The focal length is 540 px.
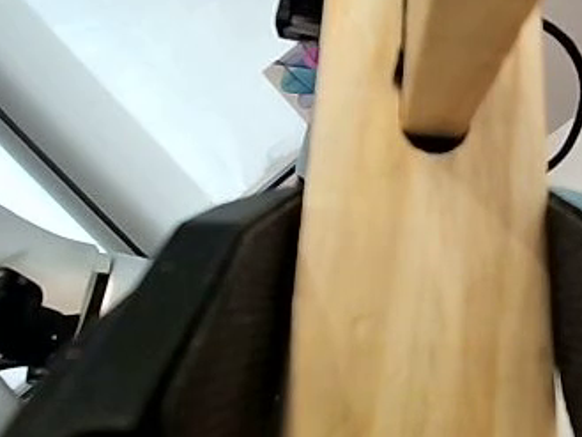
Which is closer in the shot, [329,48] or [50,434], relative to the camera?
[50,434]

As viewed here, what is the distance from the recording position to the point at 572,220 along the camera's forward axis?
0.235 ft

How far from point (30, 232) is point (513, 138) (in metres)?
0.32

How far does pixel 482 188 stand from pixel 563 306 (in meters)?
0.02

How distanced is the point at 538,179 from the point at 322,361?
0.04 m

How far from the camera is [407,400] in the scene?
76 millimetres

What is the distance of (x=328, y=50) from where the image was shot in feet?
0.30

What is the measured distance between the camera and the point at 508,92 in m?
0.08

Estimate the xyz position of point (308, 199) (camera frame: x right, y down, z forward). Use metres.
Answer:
(0.003, -0.003, 0.085)

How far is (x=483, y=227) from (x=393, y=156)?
0.02 meters

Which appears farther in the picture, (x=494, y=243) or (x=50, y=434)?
(x=494, y=243)

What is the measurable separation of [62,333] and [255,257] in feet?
0.95

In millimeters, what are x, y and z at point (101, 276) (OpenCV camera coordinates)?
(-107, 33, 349)

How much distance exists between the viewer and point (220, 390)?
0.225 feet

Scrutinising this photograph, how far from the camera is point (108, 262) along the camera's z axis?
0.36 metres

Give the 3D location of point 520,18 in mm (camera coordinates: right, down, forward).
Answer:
(26, -23, 56)

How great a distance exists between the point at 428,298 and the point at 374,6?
0.05 meters

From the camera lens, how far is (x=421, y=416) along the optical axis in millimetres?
76

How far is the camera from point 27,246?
332mm

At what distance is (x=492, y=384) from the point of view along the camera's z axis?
76 millimetres
